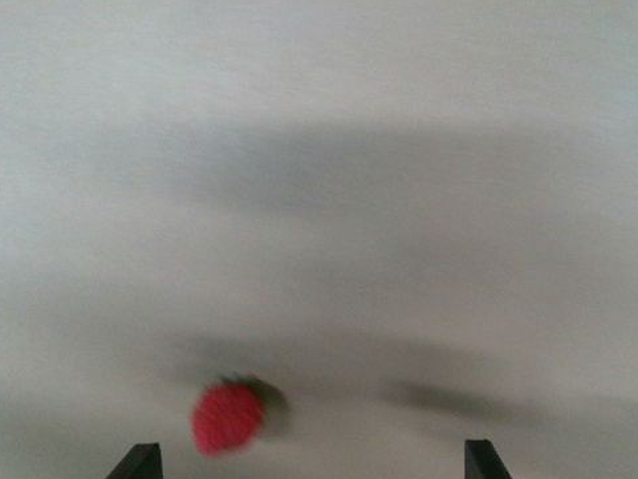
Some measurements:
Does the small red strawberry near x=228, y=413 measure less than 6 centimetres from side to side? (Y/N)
Y
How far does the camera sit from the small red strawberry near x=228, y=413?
0.226 metres
